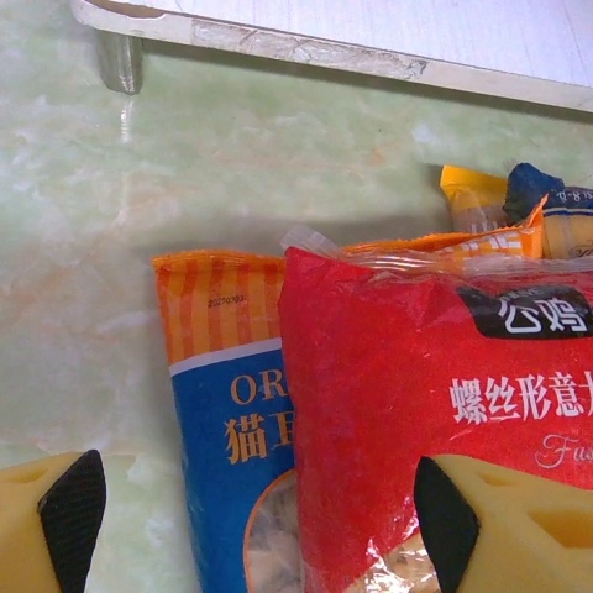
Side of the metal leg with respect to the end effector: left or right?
My answer: left.

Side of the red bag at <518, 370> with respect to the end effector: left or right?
My answer: right.

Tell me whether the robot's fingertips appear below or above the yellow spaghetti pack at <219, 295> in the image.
In the image, the robot's fingertips are below the yellow spaghetti pack at <219, 295>.

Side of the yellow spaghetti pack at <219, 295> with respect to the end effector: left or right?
My answer: left.

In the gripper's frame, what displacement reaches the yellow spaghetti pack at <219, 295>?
Move the gripper 19 mm left, 27 mm down and 110 mm forward.

